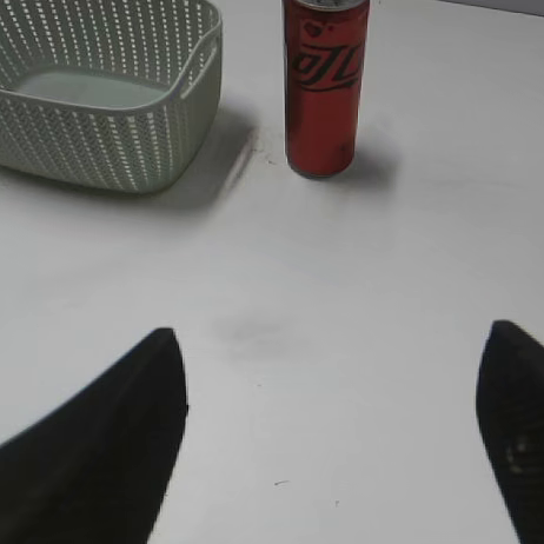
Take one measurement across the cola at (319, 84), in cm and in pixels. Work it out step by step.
Real size ~ 5.1 cm
Edge pixels: (285, 84), (360, 84)
Apparent size = 360 - 285 = 75 px
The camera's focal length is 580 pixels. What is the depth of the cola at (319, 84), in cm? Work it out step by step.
Distance = focal length * real size / apparent size = 580 * 5.1 / 75 = 39.4 cm
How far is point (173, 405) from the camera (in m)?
0.11
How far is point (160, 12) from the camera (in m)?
0.46
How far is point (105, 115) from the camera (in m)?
0.34
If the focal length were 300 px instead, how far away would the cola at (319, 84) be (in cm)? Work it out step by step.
Distance = focal length * real size / apparent size = 300 * 5.1 / 75 = 20.4 cm
